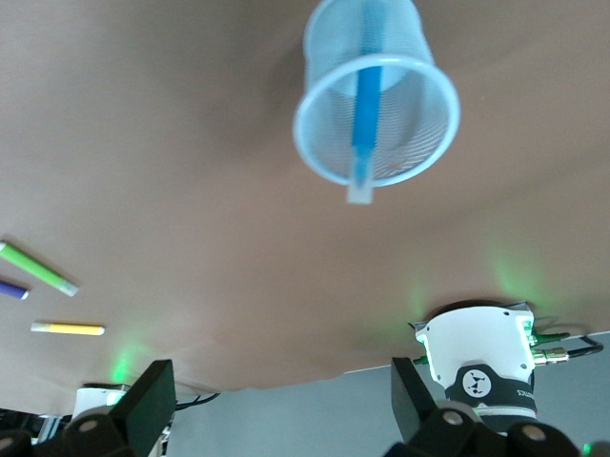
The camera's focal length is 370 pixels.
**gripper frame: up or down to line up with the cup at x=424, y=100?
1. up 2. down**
1.

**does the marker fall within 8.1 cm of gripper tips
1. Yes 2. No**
2.

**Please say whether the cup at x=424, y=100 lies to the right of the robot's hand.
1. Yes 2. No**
1.

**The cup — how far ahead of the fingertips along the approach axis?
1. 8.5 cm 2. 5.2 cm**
1.

